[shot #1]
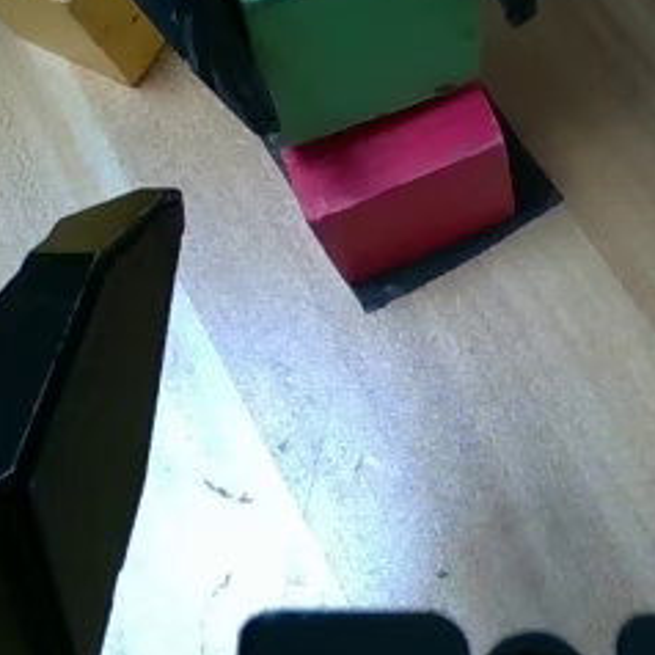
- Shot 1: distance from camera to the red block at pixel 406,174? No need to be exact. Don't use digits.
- Twenty centimetres.
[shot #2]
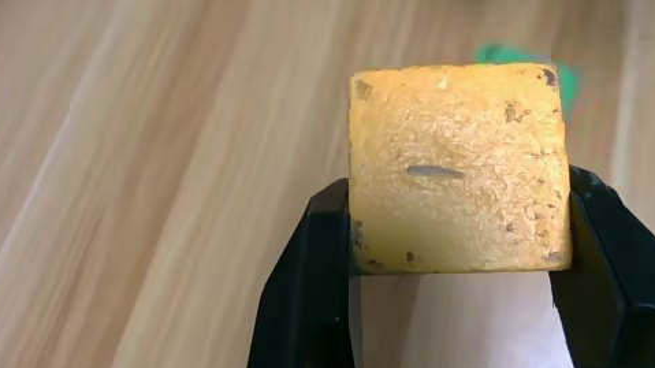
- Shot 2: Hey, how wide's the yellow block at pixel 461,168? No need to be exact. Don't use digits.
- Four centimetres.
